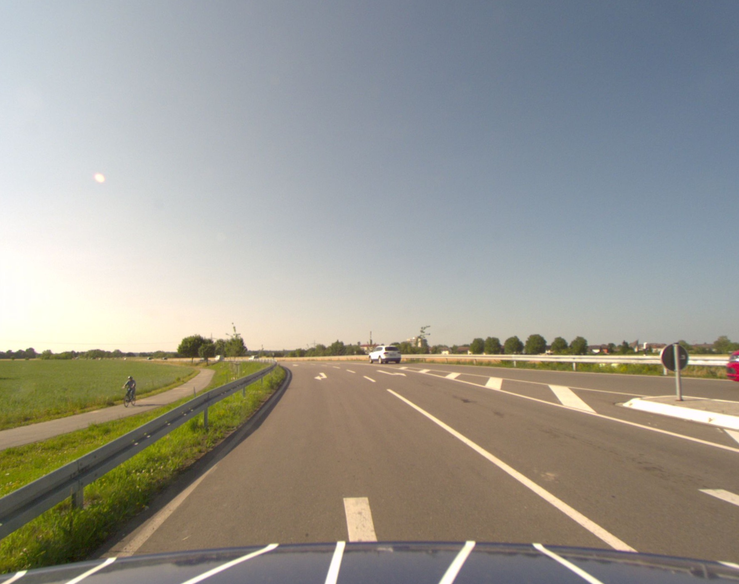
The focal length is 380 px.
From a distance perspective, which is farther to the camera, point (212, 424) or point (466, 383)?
point (466, 383)

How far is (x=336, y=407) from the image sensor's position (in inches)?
410

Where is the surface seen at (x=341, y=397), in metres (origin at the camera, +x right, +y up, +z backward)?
(-0.96, -3.48, -12.28)

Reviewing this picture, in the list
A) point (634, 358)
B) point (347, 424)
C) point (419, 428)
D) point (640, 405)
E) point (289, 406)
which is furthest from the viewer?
point (634, 358)

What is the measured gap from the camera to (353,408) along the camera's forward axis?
10.0 metres

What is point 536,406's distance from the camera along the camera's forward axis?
32.0 ft

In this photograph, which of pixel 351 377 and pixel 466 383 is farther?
pixel 351 377

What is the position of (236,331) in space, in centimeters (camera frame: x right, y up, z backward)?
(-1455, -424, -4063)

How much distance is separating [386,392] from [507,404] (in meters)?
4.45

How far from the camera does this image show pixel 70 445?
32.5 feet

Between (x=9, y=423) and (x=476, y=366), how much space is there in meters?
24.7

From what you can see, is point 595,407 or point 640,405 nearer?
point 640,405

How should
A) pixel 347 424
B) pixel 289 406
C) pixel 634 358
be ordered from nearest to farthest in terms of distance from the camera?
pixel 347 424 < pixel 289 406 < pixel 634 358

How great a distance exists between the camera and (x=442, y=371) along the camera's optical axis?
21.5 meters

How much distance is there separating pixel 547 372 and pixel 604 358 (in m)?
2.84

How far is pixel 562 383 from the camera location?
14682 millimetres

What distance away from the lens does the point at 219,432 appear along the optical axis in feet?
23.0

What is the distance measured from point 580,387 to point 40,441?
1744 cm

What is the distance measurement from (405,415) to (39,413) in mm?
17261

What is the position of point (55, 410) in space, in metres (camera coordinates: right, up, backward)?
(-15.01, -5.56, -16.59)

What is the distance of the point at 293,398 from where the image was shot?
12.3m

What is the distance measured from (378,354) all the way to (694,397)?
25217mm

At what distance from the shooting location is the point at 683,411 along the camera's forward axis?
26.5 feet
